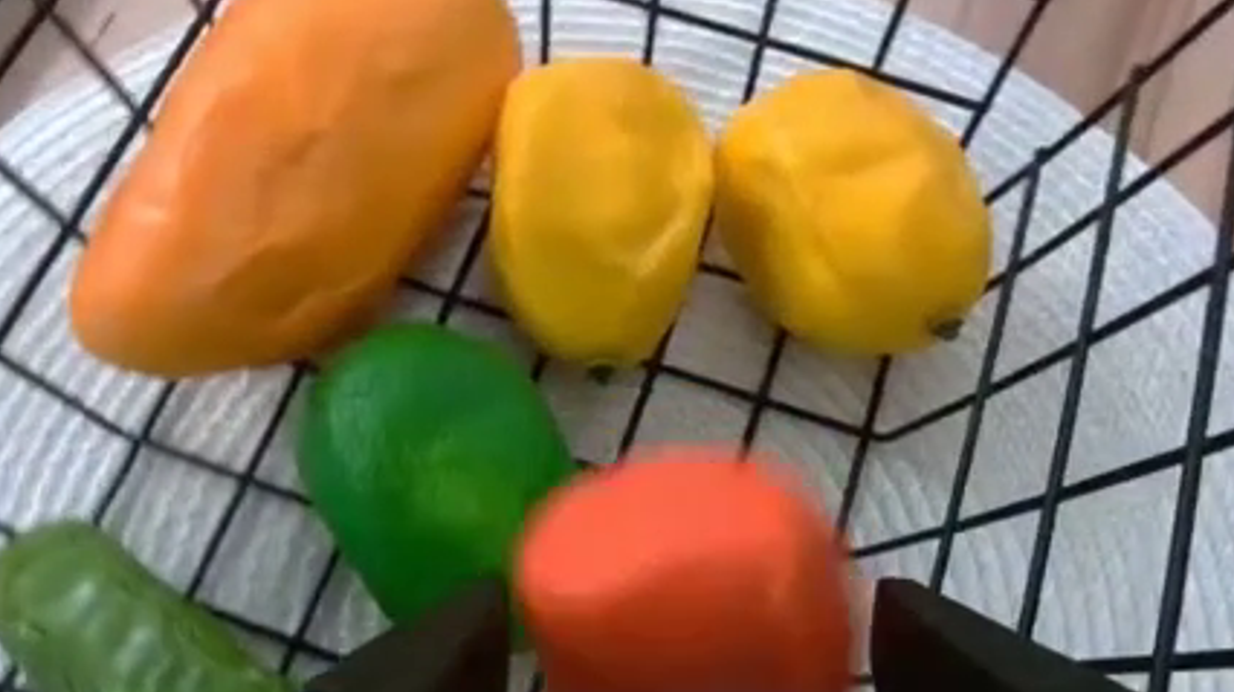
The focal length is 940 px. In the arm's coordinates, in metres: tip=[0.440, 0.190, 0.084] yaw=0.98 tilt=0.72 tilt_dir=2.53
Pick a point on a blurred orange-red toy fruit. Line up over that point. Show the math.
Blurred orange-red toy fruit: at (685, 612)
Going straight down, the gripper lands at: (709, 623)
Gap right in the picture ≈ -0.004 m
Gap up in the picture ≈ -0.003 m
Picture right, in the arm's axes = (cos(yaw), sin(yaw)) = (cos(0.98), sin(0.98)) = (0.557, 0.830)
Picture up, in the arm's axes = (-sin(yaw), cos(yaw)) = (-0.830, 0.557)
Move = gap right × picture right + gap up × picture up = -0.004 × (0.557, 0.830) + (-0.003) × (-0.830, 0.557) = (0.000, -0.005) m
New position = tip + move = (0.440, 0.190) + (0.000, -0.005) = (0.440, 0.185) m
Distance to move = √(0.000² + (-0.005)²) = 0.005 m
Lined up already (within 0.02 m)? 0.005 < 0.02, so yes
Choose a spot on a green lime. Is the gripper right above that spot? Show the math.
Green lime: at (427, 458)
Going straight down, the gripper lands at: (709, 623)
Gap right in the picture ≈ -0.044 m
Gap up in the picture ≈ 0.038 m
Picture right, in the arm's axes = (cos(yaw), sin(yaw)) = (cos(0.98), sin(0.98)) = (0.557, 0.830)
Picture up, in the arm's axes = (-sin(yaw), cos(yaw)) = (-0.830, 0.557)
Move = gap right × picture right + gap up × picture up = -0.044 × (0.557, 0.830) + 0.038 × (-0.830, 0.557) = (-0.056, -0.015) m
New position = tip + move = (0.440, 0.190) + (-0.056, -0.015) = (0.384, 0.175) m
Distance to move = √((-0.056)² + (-0.015)²) = 0.058 m
Lined up (within 0.02 m)? 0.058 ≥ 0.02, so no
